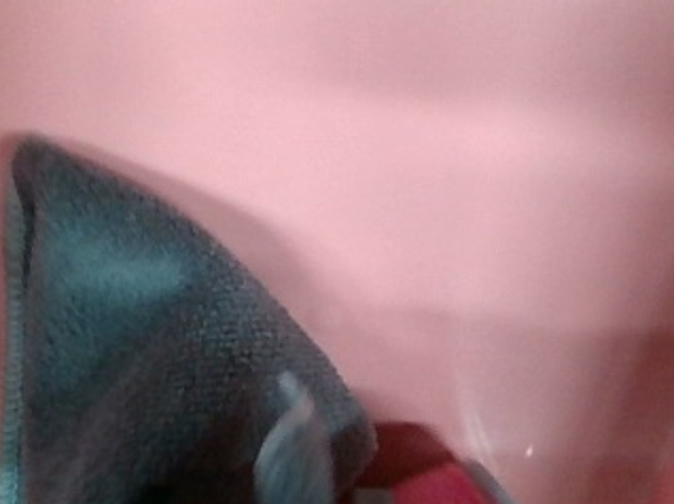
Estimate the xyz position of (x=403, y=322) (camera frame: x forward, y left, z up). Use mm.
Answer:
(218, -18, -19)

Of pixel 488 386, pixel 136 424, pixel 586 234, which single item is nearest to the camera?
pixel 136 424

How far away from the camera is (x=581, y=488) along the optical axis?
9.86 inches

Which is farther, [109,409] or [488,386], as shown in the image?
[488,386]

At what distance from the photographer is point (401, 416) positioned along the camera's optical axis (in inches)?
9.18

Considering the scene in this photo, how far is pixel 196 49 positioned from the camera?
180 millimetres

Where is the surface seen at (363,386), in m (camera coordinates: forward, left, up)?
(0.227, -0.007, -0.037)

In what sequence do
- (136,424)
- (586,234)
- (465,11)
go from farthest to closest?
(586,234)
(465,11)
(136,424)

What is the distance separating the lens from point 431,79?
18.6cm

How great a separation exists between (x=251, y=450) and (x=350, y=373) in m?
0.072

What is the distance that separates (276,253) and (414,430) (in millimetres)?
67

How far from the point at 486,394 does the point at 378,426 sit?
3.2 cm

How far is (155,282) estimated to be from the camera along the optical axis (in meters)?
0.170

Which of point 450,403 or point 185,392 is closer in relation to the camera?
point 185,392

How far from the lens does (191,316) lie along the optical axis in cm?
16.6

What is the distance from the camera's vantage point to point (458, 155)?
19.6 centimetres

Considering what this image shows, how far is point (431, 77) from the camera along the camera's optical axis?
18.6cm

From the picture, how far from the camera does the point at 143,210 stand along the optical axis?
0.179 m

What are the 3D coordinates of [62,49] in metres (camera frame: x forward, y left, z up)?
(0.178, 0.060, 0.044)

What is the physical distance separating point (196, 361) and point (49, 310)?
3.4 cm

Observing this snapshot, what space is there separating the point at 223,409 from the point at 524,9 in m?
0.107

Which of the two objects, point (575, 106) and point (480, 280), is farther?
point (480, 280)

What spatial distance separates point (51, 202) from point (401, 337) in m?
0.096
